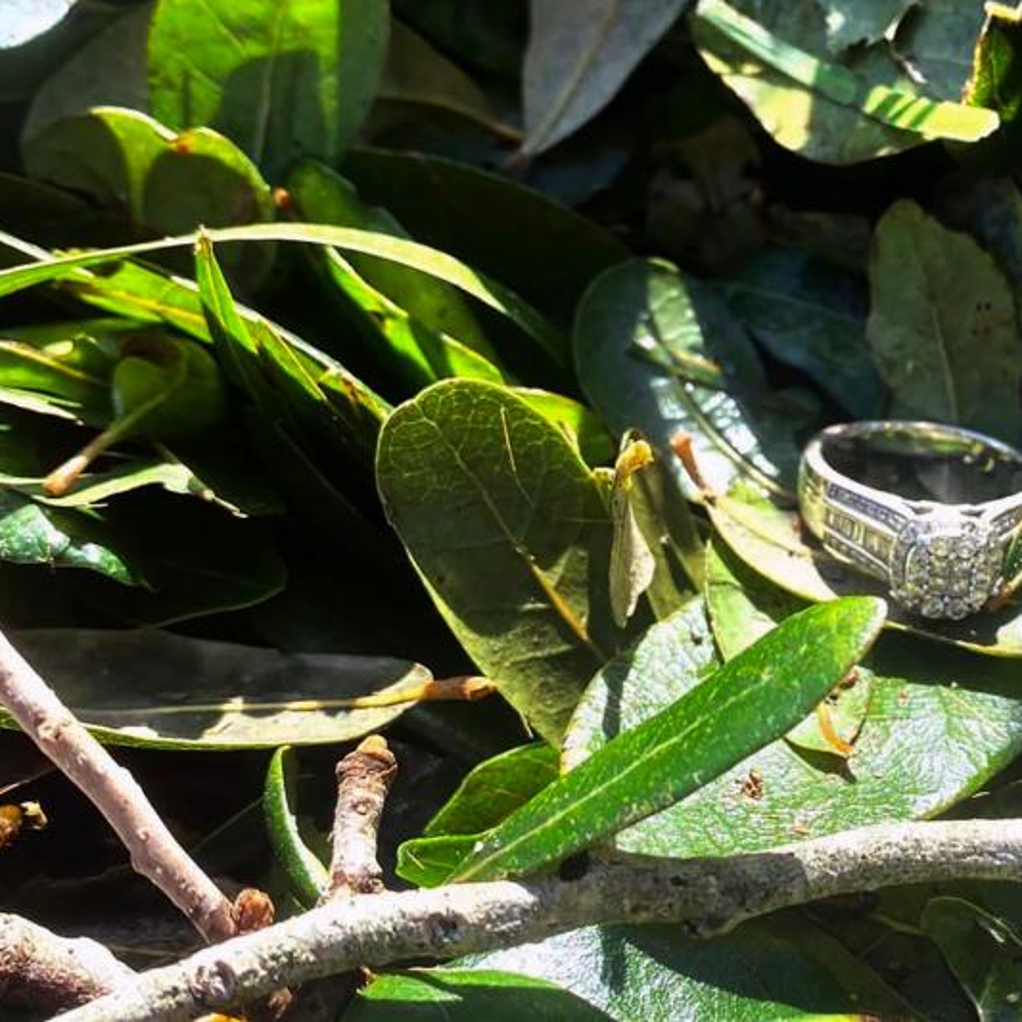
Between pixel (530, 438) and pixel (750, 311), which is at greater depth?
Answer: Pixel (750, 311).
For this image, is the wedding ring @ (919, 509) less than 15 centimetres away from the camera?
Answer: Nope.
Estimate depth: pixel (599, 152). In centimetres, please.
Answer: 23.7 centimetres.
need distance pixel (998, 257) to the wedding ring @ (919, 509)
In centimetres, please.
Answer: 2.8 centimetres.
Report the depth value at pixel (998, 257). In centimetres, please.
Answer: 22.5 centimetres.
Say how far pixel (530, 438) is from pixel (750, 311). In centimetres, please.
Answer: 3.8 centimetres.
